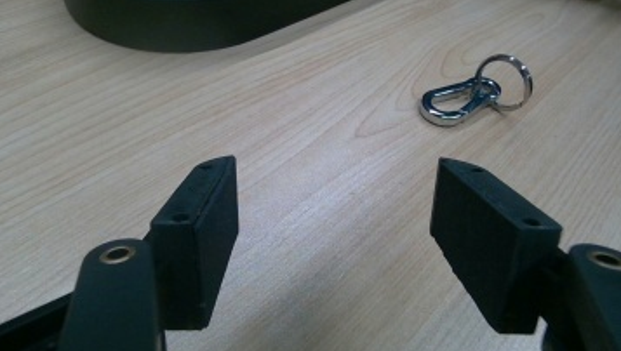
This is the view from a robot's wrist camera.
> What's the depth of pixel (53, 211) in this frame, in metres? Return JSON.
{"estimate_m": 0.140}
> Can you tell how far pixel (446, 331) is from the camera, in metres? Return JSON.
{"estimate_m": 0.128}
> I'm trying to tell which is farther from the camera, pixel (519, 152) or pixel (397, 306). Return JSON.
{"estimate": "pixel (519, 152)"}
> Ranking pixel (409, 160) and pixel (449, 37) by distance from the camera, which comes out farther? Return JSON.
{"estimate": "pixel (449, 37)"}
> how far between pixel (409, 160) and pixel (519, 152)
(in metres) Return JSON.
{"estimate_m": 0.056}
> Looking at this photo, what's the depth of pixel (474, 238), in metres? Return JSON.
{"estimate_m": 0.082}
